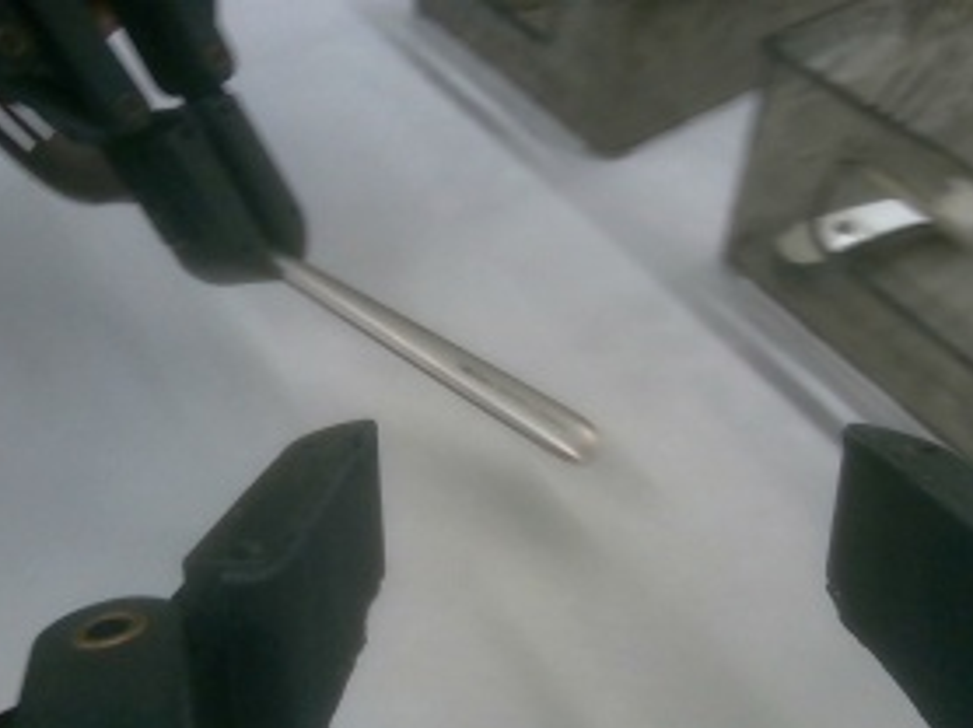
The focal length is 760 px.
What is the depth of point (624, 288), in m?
0.25
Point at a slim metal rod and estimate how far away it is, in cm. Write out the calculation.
Position in the image: (491, 390)
Endpoints: (280, 262), (592, 450)
Span in the image = sqrt((592 - 280)**2 + (450 - 262)**2) = 364 px
True span ~ 9.3 cm
Distance from the camera = focal length * true span / span in the image = 760 * 9.3 / 364 = 19.4 cm
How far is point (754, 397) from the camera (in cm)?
22.7
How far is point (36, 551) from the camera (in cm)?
19.9
